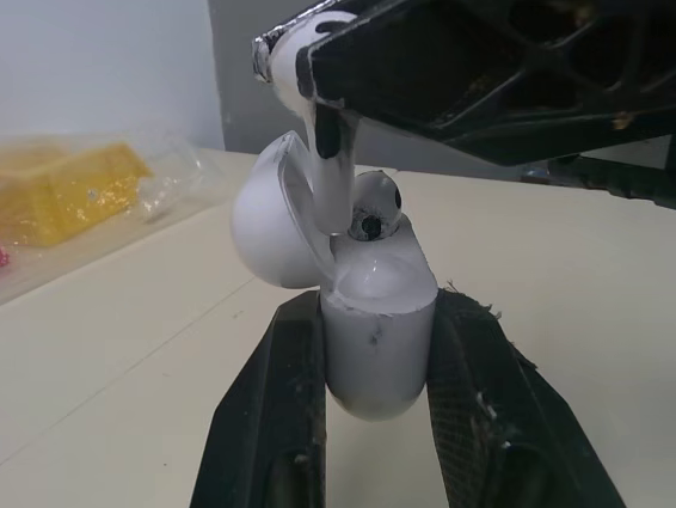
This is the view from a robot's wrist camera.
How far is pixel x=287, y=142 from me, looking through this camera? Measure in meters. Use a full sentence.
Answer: Relative to the camera, pixel x=287, y=142 sits at a depth of 0.079 m.
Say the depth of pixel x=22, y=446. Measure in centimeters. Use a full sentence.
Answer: From the lens, pixel x=22, y=446 is about 23.2 cm away.
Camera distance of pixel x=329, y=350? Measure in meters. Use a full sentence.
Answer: The depth of pixel x=329, y=350 is 0.082 m.
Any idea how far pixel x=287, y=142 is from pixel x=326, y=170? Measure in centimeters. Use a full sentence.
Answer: The distance separating pixel x=287, y=142 and pixel x=326, y=170 is roughly 1.2 cm.
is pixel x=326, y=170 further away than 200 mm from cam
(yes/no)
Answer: No
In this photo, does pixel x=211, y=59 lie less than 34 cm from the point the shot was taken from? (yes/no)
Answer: No
